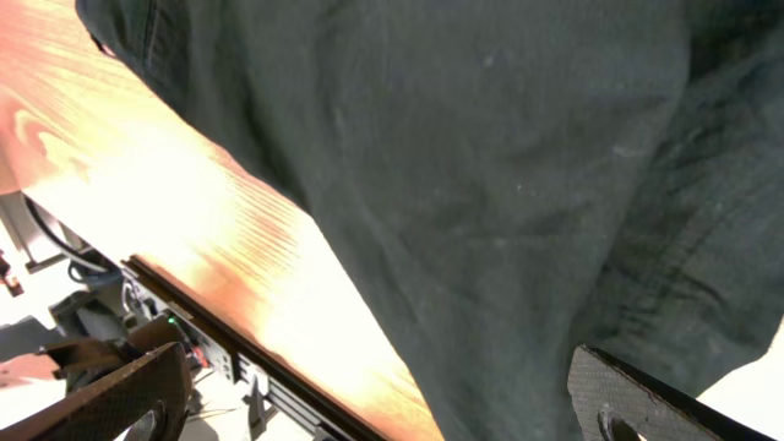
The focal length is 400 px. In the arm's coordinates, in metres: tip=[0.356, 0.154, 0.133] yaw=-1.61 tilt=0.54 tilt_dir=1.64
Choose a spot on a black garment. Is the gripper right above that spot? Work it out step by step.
Black garment: pixel (521, 147)
Where the gripper would land: (522, 188)
Gap right in the image ≈ -0.003 m
Gap up in the image ≈ 0.020 m
Image right, in the arm's axes = (cos(yaw), sin(yaw)) = (cos(-1.61), sin(-1.61)) = (-0.039, -0.999)
Image up, in the arm's axes = (-sin(yaw), cos(yaw)) = (0.999, -0.039)
Move = gap right * image right + gap up * image up = -0.003 * (-0.039, -0.999) + 0.020 * (0.999, -0.039) = (0.020, 0.002) m
New position = tip + move = (0.356, 0.154) + (0.020, 0.002) = (0.376, 0.156) m
Distance to move = sqrt(0.020^2 + 0.002^2) = 0.02010 m
Lined up (within 0.02 m)? 0.02010 >= 0.02, so no
